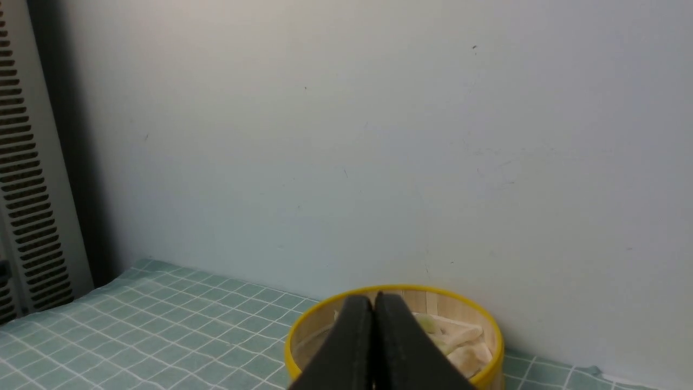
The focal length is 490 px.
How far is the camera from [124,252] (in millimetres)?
1146

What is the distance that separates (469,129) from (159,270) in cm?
73.5

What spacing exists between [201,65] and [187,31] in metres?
0.061

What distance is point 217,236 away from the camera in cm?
94.6

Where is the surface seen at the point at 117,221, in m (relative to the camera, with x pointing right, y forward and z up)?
(-0.548, 1.128, -0.041)

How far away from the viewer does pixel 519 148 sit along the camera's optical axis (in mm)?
588

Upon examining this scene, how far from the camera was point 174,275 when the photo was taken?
3.273 ft

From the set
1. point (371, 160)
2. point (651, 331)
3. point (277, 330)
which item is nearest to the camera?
point (651, 331)

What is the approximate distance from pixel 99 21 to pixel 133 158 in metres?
0.271

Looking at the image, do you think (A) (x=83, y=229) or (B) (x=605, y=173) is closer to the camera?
(B) (x=605, y=173)

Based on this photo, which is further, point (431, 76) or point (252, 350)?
point (252, 350)

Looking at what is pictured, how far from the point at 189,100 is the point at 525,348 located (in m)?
0.684

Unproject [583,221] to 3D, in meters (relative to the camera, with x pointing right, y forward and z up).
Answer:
(0.263, 0.572, -0.021)

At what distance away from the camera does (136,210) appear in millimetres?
1072

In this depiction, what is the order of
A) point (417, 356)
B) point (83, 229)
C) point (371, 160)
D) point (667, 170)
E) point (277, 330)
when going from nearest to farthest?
point (417, 356) → point (667, 170) → point (371, 160) → point (277, 330) → point (83, 229)

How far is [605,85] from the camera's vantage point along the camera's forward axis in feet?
1.712

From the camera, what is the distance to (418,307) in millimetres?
709

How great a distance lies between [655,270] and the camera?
0.545 m

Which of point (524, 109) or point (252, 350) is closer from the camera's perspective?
point (524, 109)

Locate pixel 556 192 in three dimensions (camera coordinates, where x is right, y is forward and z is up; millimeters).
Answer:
(235, 579, 14)

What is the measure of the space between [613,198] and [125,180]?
93.7 centimetres

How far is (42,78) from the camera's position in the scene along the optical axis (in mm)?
965

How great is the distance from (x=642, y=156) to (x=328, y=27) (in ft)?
1.396
